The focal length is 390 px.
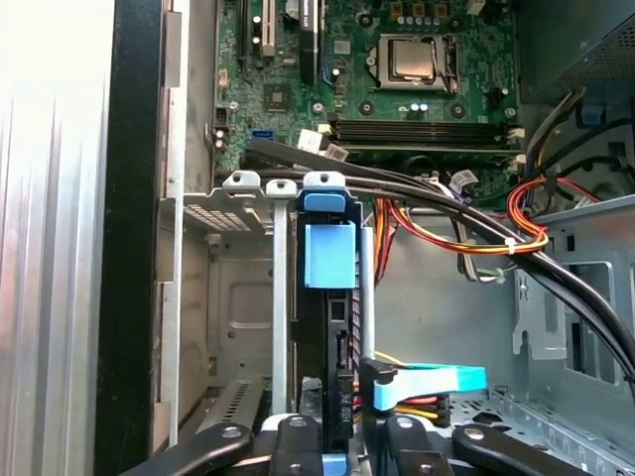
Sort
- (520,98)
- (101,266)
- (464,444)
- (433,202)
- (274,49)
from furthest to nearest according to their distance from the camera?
(520,98), (274,49), (433,202), (101,266), (464,444)

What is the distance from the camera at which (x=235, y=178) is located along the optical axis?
16.4cm

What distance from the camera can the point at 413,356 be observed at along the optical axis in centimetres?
31.5

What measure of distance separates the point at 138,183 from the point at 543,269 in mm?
216

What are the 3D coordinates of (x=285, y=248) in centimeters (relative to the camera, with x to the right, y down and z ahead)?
(-1.4, 0.2, 16.4)

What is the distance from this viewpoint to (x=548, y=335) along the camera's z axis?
0.855 ft

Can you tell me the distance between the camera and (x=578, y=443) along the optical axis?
0.674 feet

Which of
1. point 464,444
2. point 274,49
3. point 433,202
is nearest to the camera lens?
point 464,444

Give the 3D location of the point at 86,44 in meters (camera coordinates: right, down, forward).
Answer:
(-0.195, -0.168, 0.327)

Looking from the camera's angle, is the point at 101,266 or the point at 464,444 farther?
the point at 101,266

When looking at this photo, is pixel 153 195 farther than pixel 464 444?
Yes

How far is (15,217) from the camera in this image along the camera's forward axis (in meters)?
0.311

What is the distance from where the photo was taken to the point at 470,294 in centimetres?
32.2

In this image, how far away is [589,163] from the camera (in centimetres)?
32.6

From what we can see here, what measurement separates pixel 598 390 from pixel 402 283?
0.471ft

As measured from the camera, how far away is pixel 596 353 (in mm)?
290

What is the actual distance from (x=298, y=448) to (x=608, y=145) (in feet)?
1.206

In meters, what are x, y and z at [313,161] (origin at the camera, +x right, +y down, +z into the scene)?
(-0.003, -0.049, 0.234)

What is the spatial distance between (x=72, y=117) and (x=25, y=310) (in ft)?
0.527

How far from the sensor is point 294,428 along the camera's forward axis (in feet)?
0.357

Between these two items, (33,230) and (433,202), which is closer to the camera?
(433,202)

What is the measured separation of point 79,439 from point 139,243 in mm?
251

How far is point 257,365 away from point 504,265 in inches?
8.37
